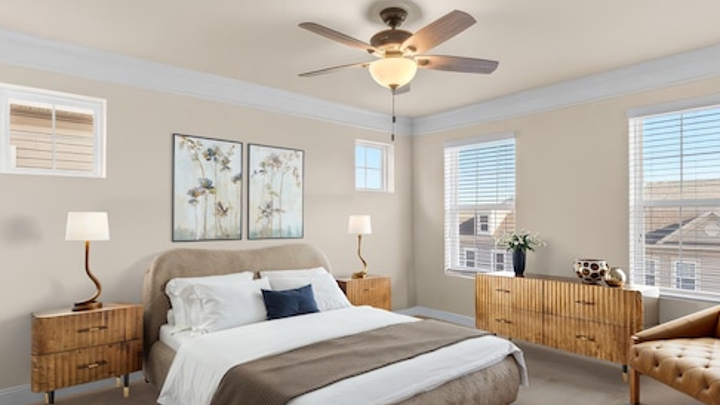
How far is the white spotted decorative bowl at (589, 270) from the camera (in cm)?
416.8
